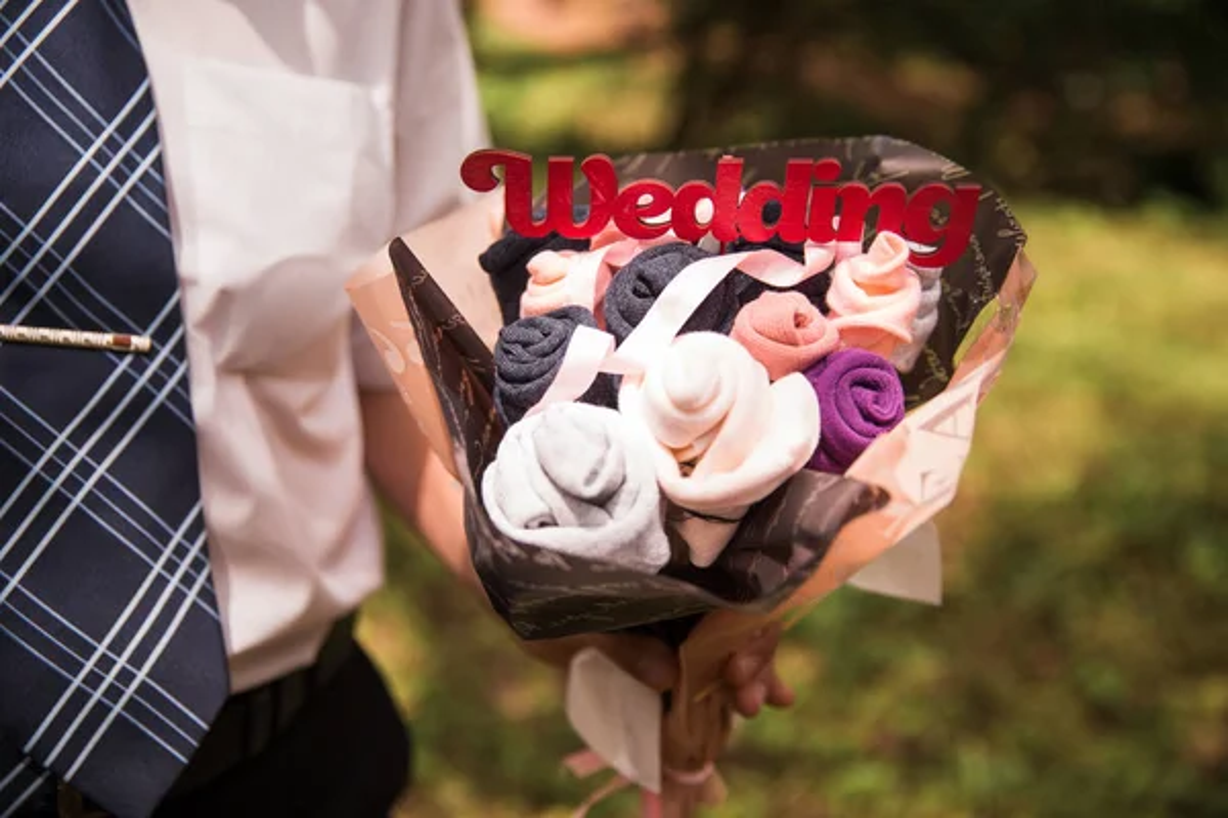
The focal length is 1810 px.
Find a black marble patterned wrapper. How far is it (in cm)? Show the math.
Pixel: (766, 524)
Endpoints: (477, 573), (999, 199)
Size in the image = √((999 − 477)² + (573 − 199)²) = 642 px
Physical size ≈ 25.5 cm
Distance from the camera = focal length × physical size / size in the image = 1810 × 25.5 / 642 = 71.9 cm
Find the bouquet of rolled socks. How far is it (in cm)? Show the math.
Pixel: (690, 389)
Endpoints: (486, 471), (936, 303)
Size in the image = √((936 − 486)² + (471 − 303)²) = 480 px
Physical size ≈ 18.6 cm
Distance from the camera = focal length × physical size / size in the image = 1810 × 18.6 / 480 = 70.1 cm
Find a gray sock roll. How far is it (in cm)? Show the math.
Pixel: (580, 487)
Endpoints: (500, 444), (668, 540)
Size in the image = √((668 − 500)² + (540 − 444)²) = 193 px
Physical size ≈ 7.2 cm
Distance from the camera = focal length × physical size / size in the image = 1810 × 7.2 / 193 = 67.5 cm
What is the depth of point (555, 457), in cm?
67.1
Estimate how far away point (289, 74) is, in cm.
79.2
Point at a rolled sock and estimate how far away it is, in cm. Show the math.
Pixel: (719, 432)
Endpoints: (705, 332), (715, 559)
Size in the image = √((715 − 705)² + (559 − 332)²) = 227 px
Physical size ≈ 8.6 cm
Distance from the camera = focal length × physical size / size in the image = 1810 × 8.6 / 227 = 68.6 cm
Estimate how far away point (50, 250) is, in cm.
72.2
